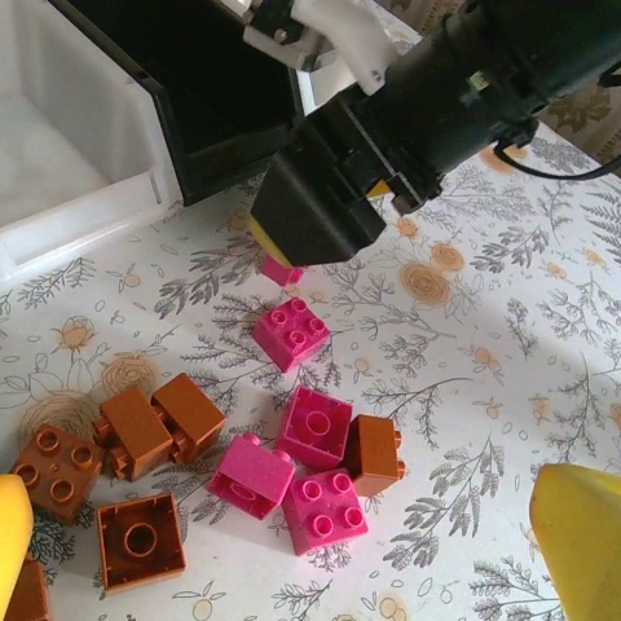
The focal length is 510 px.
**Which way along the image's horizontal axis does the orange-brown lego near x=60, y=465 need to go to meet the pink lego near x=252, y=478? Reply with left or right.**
Right

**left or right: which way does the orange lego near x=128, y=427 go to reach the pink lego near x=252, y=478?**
Right

